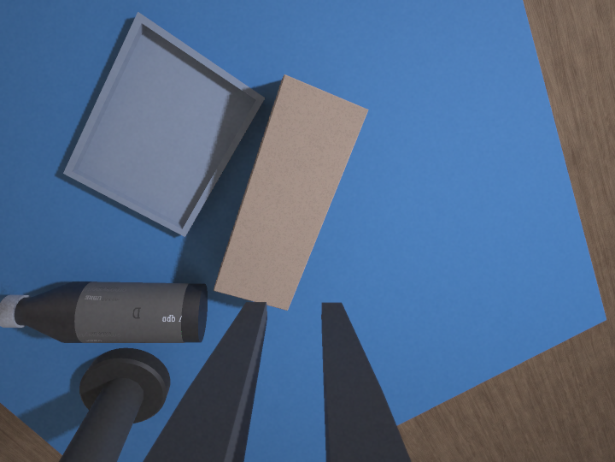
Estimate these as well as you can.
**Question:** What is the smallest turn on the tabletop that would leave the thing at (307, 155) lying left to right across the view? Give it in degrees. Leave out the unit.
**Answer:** 69

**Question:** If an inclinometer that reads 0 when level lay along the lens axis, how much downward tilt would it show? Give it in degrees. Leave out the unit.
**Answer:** 70

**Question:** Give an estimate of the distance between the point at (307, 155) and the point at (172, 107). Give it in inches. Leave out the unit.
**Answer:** 5

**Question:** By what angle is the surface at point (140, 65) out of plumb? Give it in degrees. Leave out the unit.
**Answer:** 90

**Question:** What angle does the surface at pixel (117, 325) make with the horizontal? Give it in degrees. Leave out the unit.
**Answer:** 7

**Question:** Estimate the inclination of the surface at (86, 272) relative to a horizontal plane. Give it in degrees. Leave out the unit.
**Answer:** 0

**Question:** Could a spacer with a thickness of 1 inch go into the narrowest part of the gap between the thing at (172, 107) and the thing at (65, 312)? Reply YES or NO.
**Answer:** YES

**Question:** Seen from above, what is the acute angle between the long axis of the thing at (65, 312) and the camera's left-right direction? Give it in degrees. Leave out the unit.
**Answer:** 4

